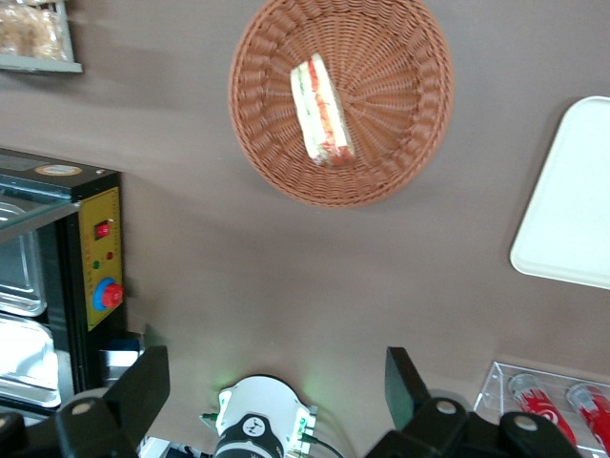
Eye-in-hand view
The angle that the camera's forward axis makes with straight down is 22°.
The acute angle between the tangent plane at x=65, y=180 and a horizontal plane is 89°.
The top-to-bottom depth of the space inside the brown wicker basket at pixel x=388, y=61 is 4.4 centimeters.
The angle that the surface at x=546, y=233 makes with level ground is 0°.
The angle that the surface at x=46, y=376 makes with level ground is 12°.
